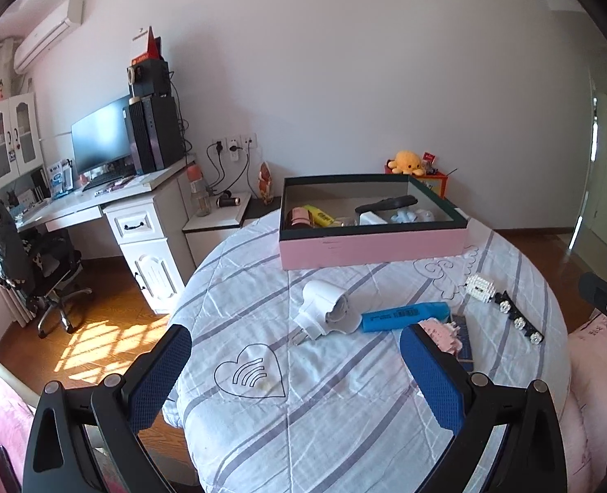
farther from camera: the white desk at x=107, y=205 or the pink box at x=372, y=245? The white desk.
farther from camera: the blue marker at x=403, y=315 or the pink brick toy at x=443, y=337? The blue marker.
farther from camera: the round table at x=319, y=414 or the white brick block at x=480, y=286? The white brick block.
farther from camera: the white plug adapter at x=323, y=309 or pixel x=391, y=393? The white plug adapter at x=323, y=309.
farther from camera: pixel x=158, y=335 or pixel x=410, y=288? Pixel x=158, y=335.
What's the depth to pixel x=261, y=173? 1265 millimetres.
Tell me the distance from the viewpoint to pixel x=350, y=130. 1294 millimetres.
